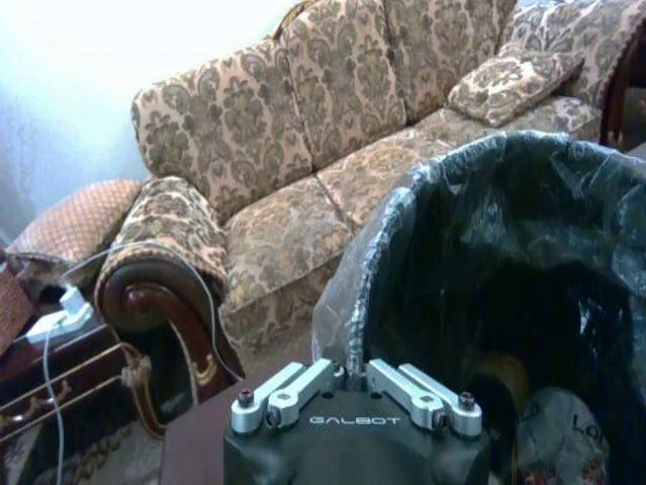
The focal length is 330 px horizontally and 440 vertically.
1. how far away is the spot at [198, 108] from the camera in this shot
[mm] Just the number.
1510
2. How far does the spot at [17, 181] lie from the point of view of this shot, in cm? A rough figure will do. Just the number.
165
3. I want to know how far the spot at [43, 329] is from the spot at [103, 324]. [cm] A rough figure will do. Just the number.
22
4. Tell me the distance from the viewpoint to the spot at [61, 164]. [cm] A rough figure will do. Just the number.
168
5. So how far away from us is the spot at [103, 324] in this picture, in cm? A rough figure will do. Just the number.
117
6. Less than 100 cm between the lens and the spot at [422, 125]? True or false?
False.
